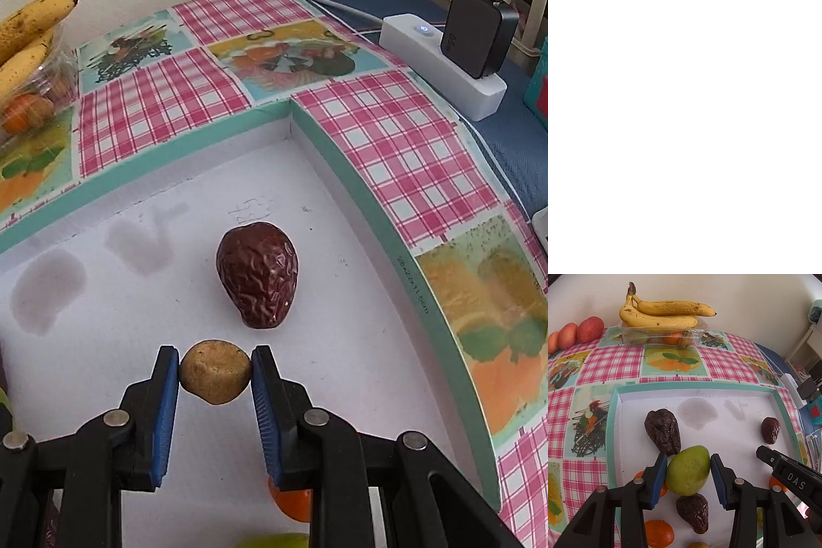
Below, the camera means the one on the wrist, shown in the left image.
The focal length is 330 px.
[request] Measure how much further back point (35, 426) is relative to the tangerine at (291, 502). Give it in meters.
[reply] Point (35, 426) is 0.032 metres farther back.
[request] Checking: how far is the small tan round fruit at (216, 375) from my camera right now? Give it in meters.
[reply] I'd say 0.110 metres.
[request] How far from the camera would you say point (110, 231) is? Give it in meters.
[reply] Maybe 0.171 metres.
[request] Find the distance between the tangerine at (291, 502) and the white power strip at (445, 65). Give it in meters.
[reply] Somewhere around 0.285 metres.
